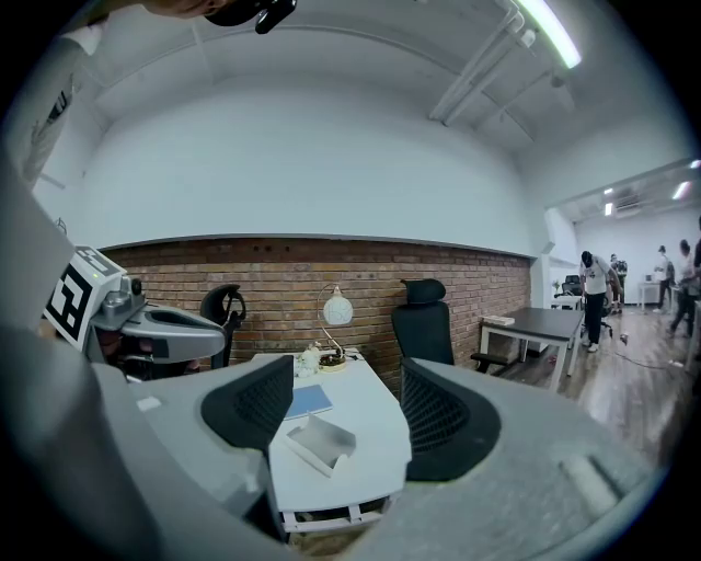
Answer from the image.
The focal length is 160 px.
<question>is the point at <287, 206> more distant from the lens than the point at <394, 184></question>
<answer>No</answer>
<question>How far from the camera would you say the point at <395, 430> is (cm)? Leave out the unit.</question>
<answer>35.4</answer>
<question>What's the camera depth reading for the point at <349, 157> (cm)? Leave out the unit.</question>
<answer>92.7</answer>
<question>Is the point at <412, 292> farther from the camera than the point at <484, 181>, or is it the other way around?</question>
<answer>point at <484, 181></answer>
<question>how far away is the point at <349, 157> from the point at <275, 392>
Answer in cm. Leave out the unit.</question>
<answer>119.9</answer>
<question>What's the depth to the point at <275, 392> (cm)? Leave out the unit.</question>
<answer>7.0</answer>
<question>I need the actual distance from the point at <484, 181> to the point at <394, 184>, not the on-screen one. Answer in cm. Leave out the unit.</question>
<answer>117.4</answer>
